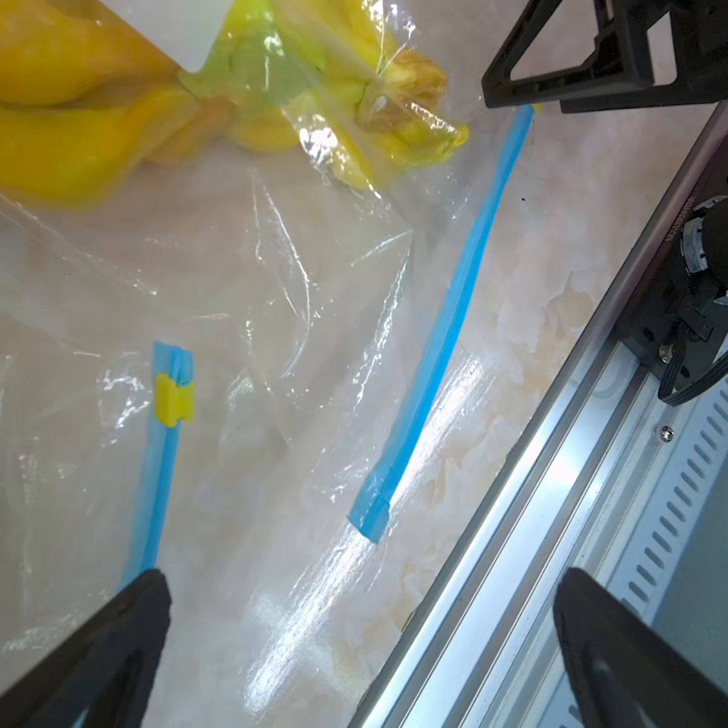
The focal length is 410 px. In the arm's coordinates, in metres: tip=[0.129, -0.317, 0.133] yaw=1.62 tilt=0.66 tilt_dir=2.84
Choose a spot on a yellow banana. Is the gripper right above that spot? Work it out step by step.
Yellow banana: pixel (35, 54)
Going straight down, the gripper lands at: (306, 495)
Offset right in the image ≈ -0.111 m
Offset up in the image ≈ 0.166 m
Image right, in the arm's axes = (cos(yaw), sin(yaw)) = (cos(1.62), sin(1.62)) = (-0.049, 0.999)
Image up, in the arm's axes = (-sin(yaw), cos(yaw)) = (-0.999, -0.049)
Move = offset right · image right + offset up · image up = -0.111 · (-0.049, 0.999) + 0.166 · (-0.999, -0.049) = (-0.160, -0.119) m
Goal = tip + move = (0.129, -0.317) + (-0.160, -0.119) = (-0.031, -0.436) m
Distance to move = √((-0.160)² + (-0.119)²) = 0.199 m
Lined up (within 0.02 m)? 0.199 ≥ 0.02, so no
